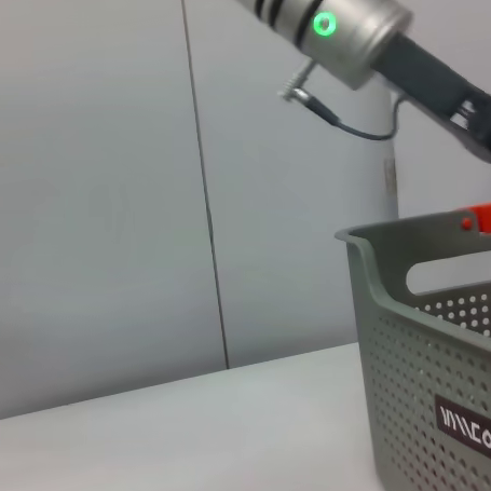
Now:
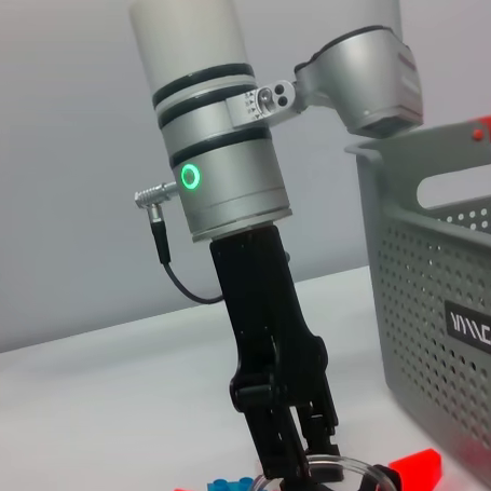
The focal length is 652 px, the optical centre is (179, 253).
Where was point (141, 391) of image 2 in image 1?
[127, 470]
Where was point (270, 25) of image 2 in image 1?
[264, 106]
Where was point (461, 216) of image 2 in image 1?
[450, 302]
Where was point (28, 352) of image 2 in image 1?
[13, 422]
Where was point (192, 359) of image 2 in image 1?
[180, 437]
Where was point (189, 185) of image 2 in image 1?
moved
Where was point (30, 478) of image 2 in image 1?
out of view
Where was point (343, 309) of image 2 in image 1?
[334, 387]
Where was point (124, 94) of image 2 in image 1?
[121, 167]
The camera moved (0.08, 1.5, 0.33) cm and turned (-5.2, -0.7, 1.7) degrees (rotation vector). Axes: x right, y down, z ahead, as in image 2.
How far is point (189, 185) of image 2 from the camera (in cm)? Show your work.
Same point in image 1: it moved, so can't triangulate
Depth ≈ 36.8 cm
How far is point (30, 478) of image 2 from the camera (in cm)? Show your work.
Same point in image 1: out of view, so can't triangulate
Depth ≈ 48.7 cm
